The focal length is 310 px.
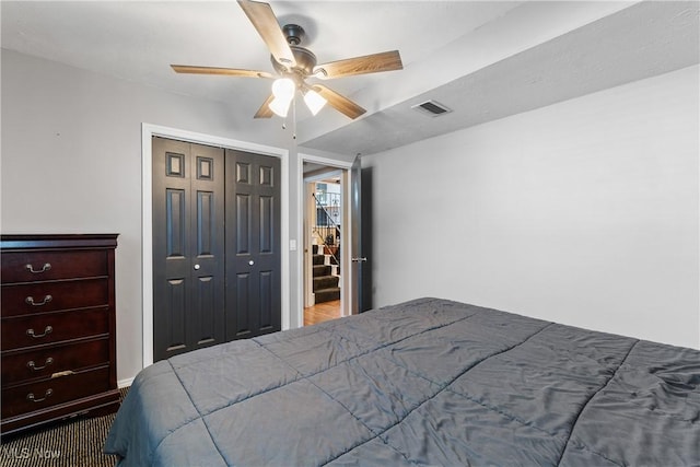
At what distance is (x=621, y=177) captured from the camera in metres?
2.13

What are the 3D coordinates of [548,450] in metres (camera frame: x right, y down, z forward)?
(0.46, 0.50, 0.72)

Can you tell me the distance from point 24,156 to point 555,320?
4.02 meters

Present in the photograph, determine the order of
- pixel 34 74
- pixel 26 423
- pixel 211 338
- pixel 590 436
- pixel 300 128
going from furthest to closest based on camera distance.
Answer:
pixel 300 128 > pixel 211 338 > pixel 34 74 > pixel 26 423 > pixel 590 436

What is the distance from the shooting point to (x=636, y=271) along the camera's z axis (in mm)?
2072

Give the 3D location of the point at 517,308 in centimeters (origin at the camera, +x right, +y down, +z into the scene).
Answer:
(143, 64, 265)

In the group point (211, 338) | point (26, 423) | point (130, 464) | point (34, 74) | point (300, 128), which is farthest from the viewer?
point (300, 128)

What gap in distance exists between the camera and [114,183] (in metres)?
2.45

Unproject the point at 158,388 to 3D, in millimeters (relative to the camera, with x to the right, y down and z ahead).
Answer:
(-623, 504, 1010)

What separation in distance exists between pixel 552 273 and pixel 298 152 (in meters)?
2.71

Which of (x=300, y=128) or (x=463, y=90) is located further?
(x=300, y=128)

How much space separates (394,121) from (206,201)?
1.86 metres

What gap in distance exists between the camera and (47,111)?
220cm

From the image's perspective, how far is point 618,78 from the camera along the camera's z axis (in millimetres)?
2004

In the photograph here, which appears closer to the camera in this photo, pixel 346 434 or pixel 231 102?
pixel 346 434

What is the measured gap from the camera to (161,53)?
2123 mm

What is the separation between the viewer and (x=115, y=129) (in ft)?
8.03

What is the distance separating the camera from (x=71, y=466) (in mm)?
1621

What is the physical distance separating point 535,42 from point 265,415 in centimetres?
211

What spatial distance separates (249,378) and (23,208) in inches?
88.3

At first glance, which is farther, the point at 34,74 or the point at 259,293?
the point at 259,293

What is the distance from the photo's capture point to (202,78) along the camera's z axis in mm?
2480

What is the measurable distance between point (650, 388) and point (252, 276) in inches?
115
